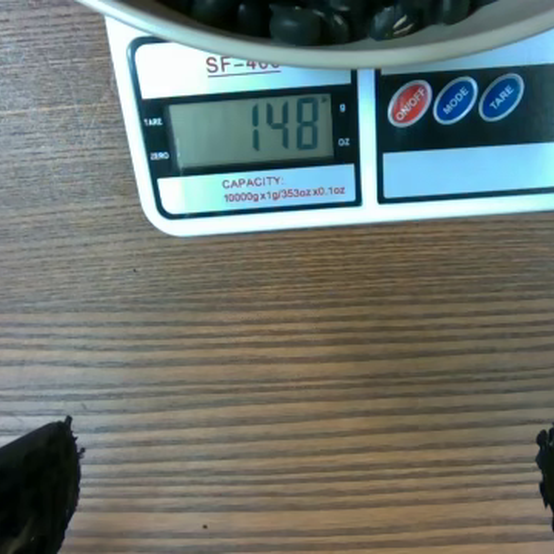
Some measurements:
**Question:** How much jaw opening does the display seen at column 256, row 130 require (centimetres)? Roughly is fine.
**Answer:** The display seen at column 256, row 130: about 2 cm.

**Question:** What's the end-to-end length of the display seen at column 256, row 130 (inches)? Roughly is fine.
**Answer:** Somewhere around 2 in.

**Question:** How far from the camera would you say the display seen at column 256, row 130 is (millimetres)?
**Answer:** I'd say 158 mm.

